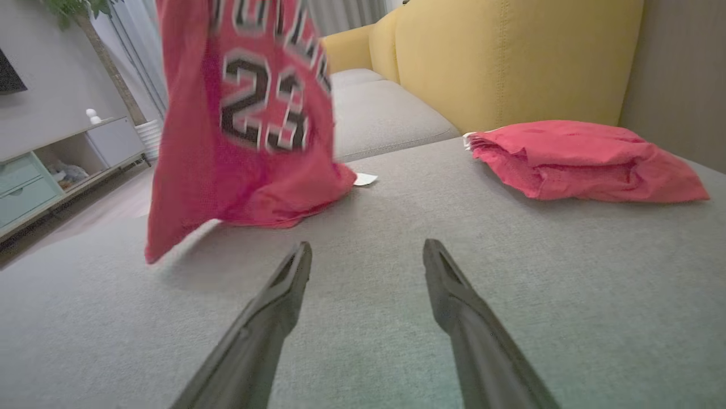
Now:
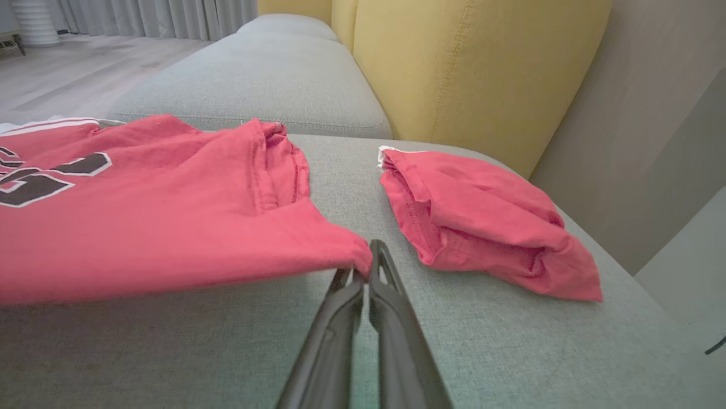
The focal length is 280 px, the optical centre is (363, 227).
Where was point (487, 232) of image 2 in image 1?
[578, 159]
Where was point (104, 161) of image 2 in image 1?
hidden
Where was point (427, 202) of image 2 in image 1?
[522, 150]
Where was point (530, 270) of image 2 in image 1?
[627, 183]
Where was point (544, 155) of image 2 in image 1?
[624, 110]
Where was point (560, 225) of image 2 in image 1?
[649, 148]
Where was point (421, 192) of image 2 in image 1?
[513, 148]
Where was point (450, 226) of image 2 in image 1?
[546, 163]
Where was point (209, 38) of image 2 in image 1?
hidden
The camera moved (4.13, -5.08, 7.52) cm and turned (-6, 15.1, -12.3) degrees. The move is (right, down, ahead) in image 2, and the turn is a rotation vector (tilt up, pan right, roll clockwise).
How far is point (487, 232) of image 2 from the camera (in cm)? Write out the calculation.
Same point in image 1: (578, 159)
Lens distortion: small
Without the rotation = (578, 159) rotated by (6, -15.1, 12.3) degrees = (493, 174)
Disparity in y = 174 - 232 = -58 px
Pixels from centre = 174 - 227 = -53 px
Depth = (focal length × move down - pixels from centre × move ahead) / disparity = (280 × (-5.08) - (-53) × 7.52) / (-58) = (-1422.4 - (-398.56)) / (-58) = -1023.84 / (-58) = 17.7 cm
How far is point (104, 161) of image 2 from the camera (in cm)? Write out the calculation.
Same point in image 1: hidden, so can't triangulate
Depth ≈ 21.0 cm
